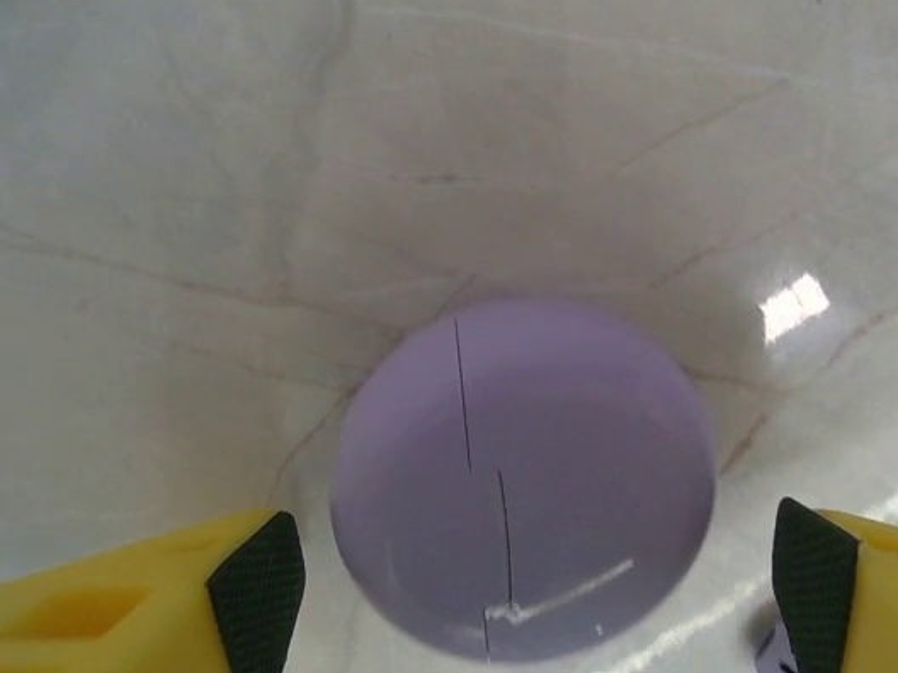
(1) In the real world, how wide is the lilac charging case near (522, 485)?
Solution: Side to side, the width of the lilac charging case near (522, 485) is about 4.7 cm.
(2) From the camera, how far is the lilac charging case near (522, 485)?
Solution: From the lens, the lilac charging case near (522, 485) is about 7.5 cm away.
